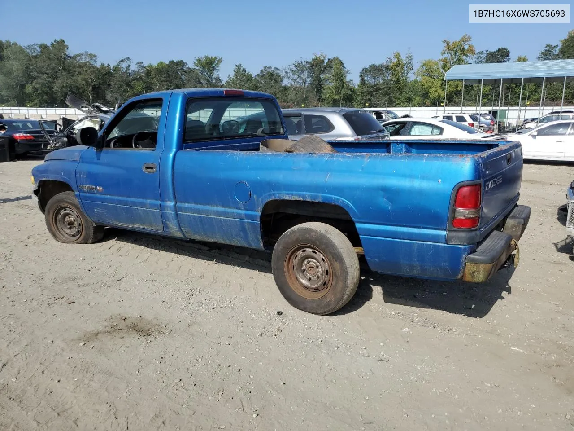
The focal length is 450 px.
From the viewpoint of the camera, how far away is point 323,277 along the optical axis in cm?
391

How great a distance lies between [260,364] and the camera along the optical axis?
332cm

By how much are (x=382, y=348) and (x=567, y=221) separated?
10.5ft

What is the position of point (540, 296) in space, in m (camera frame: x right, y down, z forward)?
(2.44, 0.79, 4.36)

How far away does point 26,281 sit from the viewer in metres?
4.93

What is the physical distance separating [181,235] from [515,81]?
97.0ft

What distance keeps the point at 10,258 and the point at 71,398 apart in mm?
3493

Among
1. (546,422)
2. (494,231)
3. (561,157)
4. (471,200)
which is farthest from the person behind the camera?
(561,157)

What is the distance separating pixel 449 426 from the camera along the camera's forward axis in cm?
264

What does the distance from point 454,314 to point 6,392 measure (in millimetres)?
3558

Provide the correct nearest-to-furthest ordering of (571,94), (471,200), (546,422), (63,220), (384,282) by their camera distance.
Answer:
(546,422) < (471,200) < (384,282) < (63,220) < (571,94)

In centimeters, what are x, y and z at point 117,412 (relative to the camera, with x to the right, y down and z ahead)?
(-106, 123, 281)

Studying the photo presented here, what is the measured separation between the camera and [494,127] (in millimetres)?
21922

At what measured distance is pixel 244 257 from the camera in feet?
17.9

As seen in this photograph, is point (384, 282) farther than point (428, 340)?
Yes

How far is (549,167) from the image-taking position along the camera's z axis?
1388 cm

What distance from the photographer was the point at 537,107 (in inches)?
1489

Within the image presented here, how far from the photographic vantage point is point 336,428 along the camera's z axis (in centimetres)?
264

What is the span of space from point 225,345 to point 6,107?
6474 centimetres

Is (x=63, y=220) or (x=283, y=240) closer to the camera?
(x=283, y=240)

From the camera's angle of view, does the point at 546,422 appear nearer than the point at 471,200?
Yes

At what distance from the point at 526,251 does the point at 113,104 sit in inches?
2247

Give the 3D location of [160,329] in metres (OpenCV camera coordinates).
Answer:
(-1.08, 0.97, 3.85)
